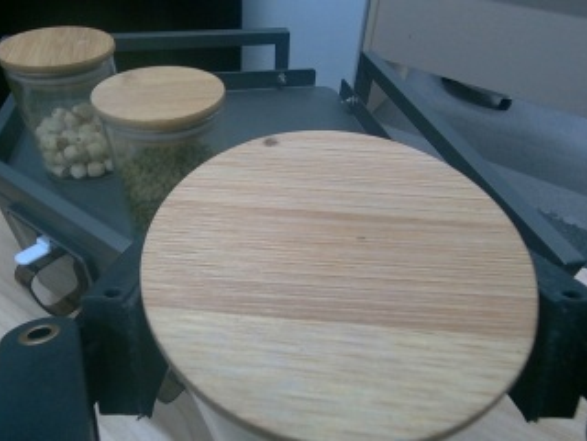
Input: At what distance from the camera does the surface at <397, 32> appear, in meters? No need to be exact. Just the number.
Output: 1.44
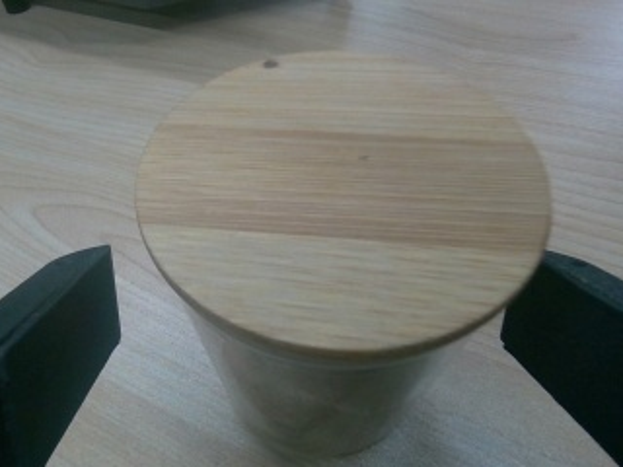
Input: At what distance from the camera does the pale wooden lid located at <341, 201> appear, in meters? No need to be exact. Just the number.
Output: 0.07
